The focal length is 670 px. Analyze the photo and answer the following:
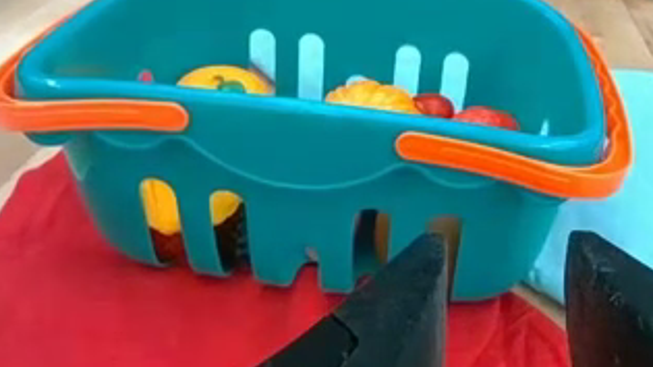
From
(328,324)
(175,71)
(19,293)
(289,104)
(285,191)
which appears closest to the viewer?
(328,324)

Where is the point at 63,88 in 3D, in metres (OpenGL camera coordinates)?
(-0.086, 0.032, -0.240)

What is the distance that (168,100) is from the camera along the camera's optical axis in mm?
226

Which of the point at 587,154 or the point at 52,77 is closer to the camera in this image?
the point at 587,154

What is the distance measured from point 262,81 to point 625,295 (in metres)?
0.29

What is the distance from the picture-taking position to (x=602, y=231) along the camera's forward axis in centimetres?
32.7

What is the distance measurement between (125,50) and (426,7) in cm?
14.8

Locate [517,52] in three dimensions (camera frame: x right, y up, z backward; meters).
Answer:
(0.099, 0.068, -0.336)

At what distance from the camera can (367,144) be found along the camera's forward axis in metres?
0.22

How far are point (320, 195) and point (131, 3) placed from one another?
150 millimetres

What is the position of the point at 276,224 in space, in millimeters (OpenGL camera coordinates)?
(-17, -15, -257)

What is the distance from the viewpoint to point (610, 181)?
220 mm

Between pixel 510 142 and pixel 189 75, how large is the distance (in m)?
0.19

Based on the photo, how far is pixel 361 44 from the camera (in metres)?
0.37

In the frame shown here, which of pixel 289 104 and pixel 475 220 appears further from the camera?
pixel 475 220

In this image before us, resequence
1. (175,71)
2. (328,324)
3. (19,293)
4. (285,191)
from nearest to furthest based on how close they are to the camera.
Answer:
(328,324) < (285,191) < (19,293) < (175,71)

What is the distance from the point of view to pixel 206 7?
1.182 feet

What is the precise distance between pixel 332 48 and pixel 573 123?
0.495 ft

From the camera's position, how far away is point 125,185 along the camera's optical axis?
0.27 m

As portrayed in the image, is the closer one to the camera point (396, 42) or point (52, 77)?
point (52, 77)

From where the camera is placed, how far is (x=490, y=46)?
0.35m

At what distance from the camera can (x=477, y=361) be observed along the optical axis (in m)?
0.26

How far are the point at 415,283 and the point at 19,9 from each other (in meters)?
0.53
